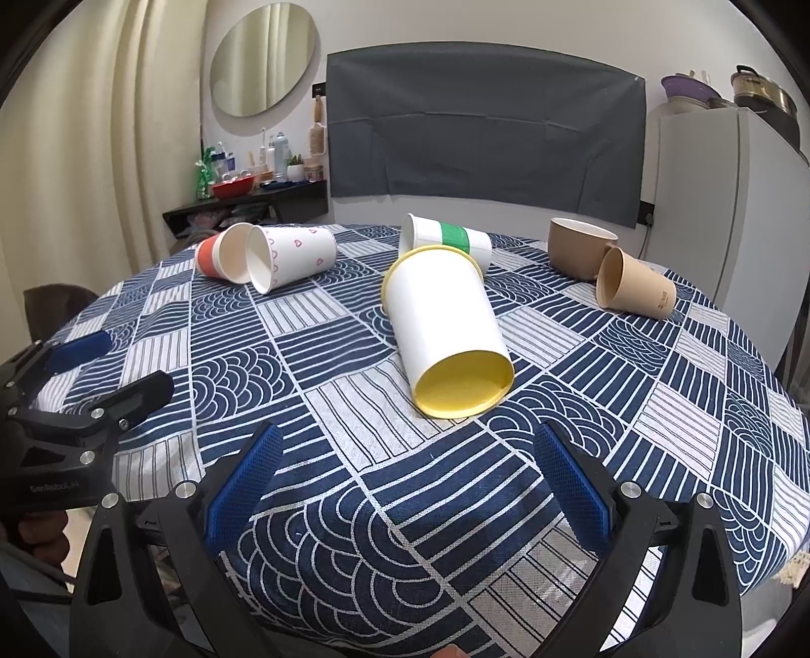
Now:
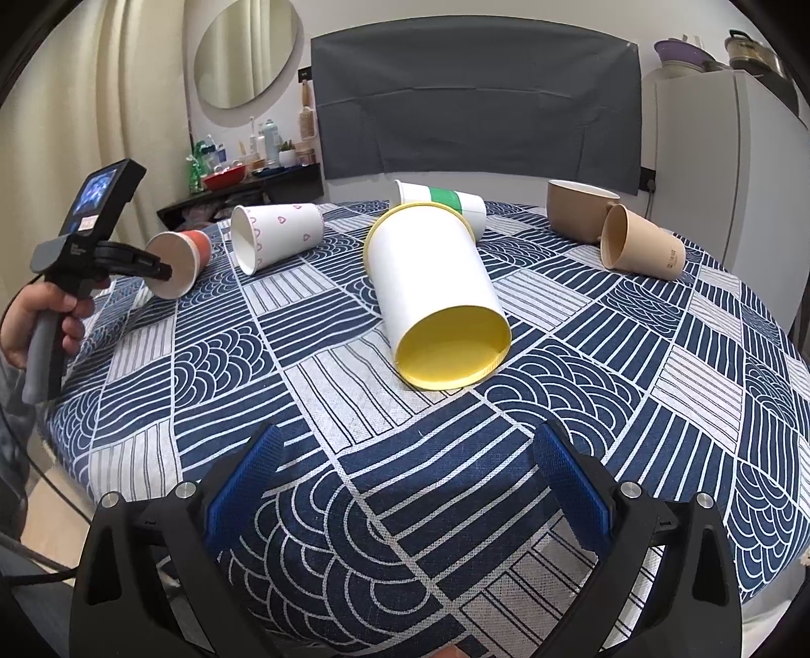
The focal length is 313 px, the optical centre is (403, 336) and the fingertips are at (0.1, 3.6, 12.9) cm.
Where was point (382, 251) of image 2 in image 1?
[401, 291]
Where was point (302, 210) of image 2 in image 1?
[317, 234]
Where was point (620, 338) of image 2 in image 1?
[609, 376]
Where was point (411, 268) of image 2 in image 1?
[430, 311]
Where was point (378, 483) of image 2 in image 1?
[396, 498]
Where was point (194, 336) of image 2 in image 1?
[211, 350]
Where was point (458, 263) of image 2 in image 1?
[470, 308]
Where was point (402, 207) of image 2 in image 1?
[420, 250]
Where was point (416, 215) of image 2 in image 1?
[433, 259]
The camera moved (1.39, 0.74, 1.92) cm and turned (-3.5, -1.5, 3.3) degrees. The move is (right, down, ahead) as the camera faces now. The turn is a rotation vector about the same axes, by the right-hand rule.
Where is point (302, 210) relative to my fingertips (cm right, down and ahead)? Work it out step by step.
In image 1: (317, 234)
Lens distortion: too large to triangulate
Depth ≈ 30.3 cm
Right of the camera ≈ -10.8 cm
Down from the camera ≈ -13.6 cm
From the fingertips = (right, down, depth) − fingertips = (-10.8, -13.6, 30.3) − (0.1, 3.6, 12.9) = (-10.9, -17.2, 17.4) cm
Would closing now pinch that exact spot? no
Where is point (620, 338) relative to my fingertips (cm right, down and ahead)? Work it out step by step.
In image 1: (609, 376)
Lens distortion: too large to triangulate
Depth ≈ 17.5 cm
Right of the camera ≈ 14.8 cm
Down from the camera ≈ 0.1 cm
From the fingertips = (right, down, depth) − fingertips = (14.8, 0.1, 17.5) − (0.1, 3.6, 12.9) = (14.7, -3.5, 4.6) cm
Would closing now pinch that exact spot? no
